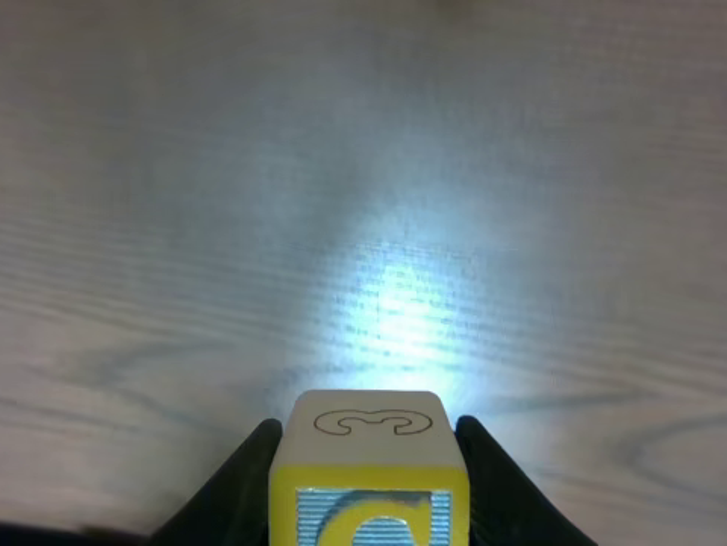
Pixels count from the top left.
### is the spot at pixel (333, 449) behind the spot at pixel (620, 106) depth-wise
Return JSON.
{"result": false}

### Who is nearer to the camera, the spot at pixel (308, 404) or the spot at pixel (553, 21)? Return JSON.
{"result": "spot at pixel (308, 404)"}

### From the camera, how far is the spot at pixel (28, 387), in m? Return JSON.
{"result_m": 0.280}

